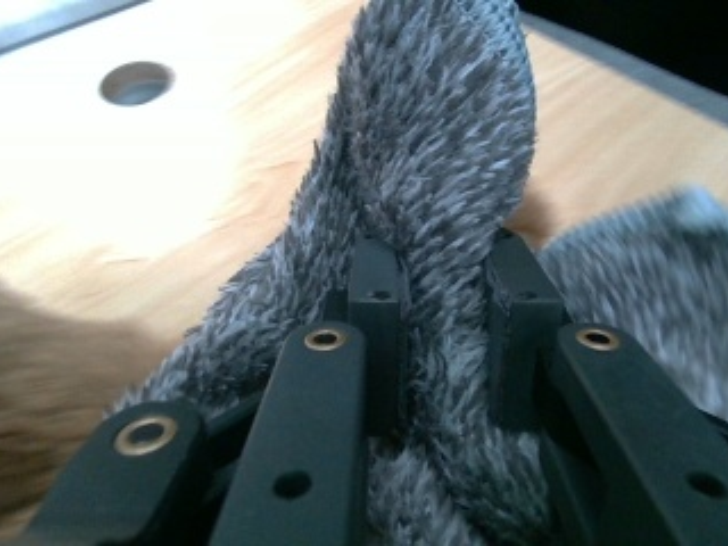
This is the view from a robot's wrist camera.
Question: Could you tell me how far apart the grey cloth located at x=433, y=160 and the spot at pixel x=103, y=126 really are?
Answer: approx 290 mm

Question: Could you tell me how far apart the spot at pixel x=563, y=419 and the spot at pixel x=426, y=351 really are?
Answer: approx 28 mm

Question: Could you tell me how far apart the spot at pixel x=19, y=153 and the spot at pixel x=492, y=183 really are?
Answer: approx 314 mm

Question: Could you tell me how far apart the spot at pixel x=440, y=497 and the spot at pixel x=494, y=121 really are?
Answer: approx 70 mm

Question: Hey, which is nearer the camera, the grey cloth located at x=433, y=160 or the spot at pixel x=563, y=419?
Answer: The spot at pixel x=563, y=419, I think.

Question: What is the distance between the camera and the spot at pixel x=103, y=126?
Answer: It's about 318 mm away.

